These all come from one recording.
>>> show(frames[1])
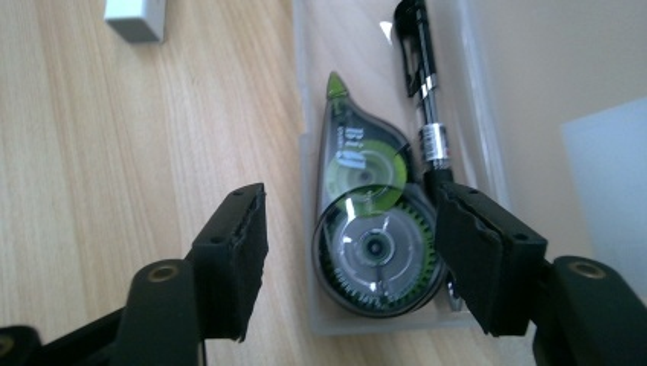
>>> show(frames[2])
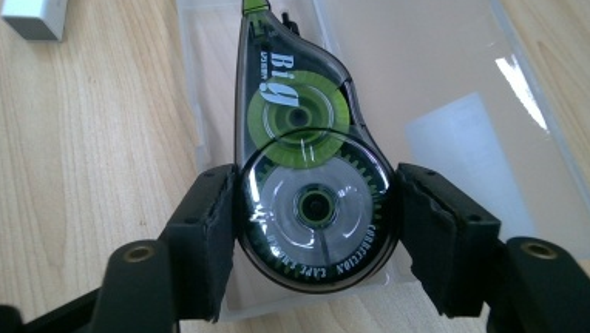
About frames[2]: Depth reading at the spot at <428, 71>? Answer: The spot at <428, 71> sits about 7.9 inches away.
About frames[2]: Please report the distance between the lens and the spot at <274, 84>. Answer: Its depth is about 3.7 inches.
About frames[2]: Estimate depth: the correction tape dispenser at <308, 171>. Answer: Somewhere near 3.5 inches.
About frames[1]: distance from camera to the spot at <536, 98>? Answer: Roughly 6.0 inches from the viewpoint.
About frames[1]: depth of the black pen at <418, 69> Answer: I'd estimate 5.9 inches.
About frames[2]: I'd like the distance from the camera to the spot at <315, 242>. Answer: Roughly 3.4 inches from the viewpoint.
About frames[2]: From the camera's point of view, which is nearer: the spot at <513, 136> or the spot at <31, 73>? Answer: The nearer one is the spot at <31, 73>.
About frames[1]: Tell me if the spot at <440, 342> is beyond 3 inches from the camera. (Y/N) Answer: Y
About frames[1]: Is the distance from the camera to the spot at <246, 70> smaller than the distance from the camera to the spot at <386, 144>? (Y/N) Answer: N
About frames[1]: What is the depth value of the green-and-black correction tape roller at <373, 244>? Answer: Around 4.2 inches.
